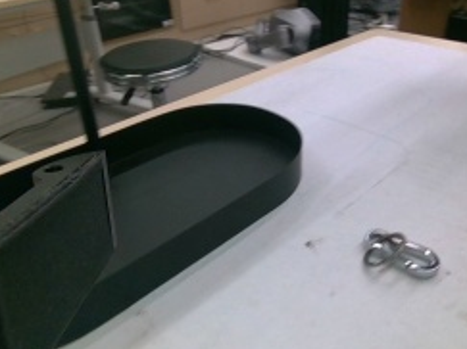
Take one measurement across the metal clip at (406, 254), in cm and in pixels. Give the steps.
Real size ~ 4.7 cm
Opposite edges: (364, 244), (439, 262)
Size in the image = sqrt((439 - 364)**2 + (262 - 244)**2) = 77 px
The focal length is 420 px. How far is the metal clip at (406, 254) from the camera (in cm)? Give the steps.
Depth = focal length * real size / size in the image = 420 * 4.7 / 77 = 25.6 cm
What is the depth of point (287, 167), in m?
0.315
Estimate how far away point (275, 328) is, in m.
0.228
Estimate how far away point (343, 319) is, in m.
0.231
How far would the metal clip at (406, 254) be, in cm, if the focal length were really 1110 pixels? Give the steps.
Depth = focal length * real size / size in the image = 1110 * 4.7 / 77 = 67.8 cm
